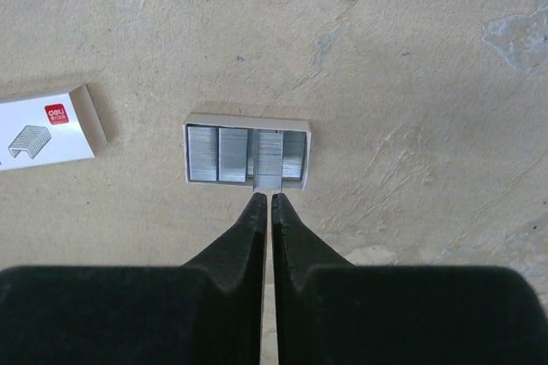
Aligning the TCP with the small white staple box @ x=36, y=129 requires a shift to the left.
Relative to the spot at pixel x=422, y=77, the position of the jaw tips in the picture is lower.
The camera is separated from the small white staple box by 16.1 cm.
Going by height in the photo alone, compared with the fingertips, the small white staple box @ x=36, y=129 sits higher.
